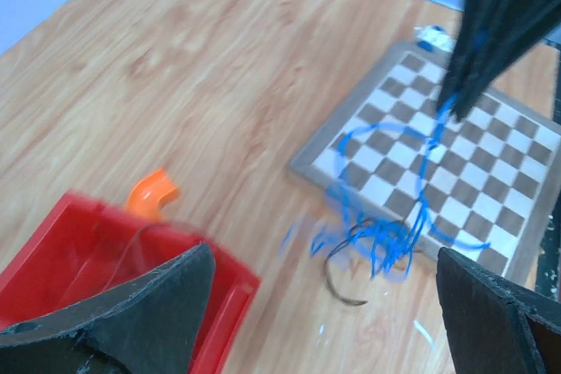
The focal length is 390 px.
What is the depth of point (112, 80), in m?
0.493
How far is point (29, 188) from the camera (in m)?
0.411
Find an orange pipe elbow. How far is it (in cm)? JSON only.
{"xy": [154, 191], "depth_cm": 41.4}
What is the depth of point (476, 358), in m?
0.110
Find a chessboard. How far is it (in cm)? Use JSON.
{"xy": [499, 161], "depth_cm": 49.3}
